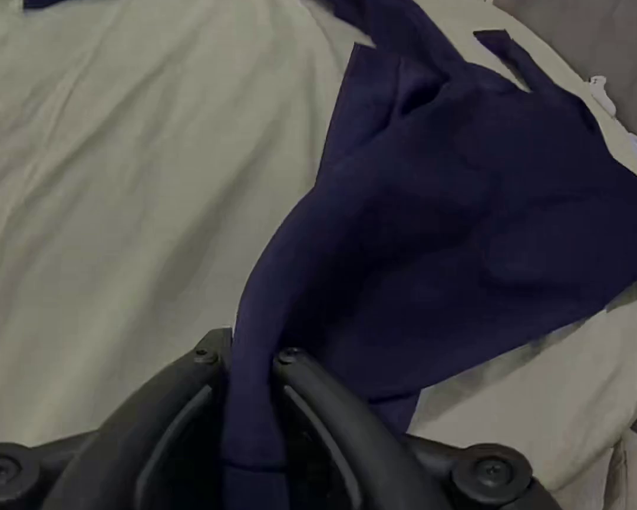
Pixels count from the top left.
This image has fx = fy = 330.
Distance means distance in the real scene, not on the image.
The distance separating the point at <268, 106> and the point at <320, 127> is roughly 4.7cm.
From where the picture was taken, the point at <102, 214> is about 17.1cm away.
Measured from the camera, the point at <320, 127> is 25.5cm away.
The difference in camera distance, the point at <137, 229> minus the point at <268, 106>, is -8.0cm.
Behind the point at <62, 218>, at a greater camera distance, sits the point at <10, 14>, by 10.5cm.
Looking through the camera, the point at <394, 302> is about 16.2cm away.
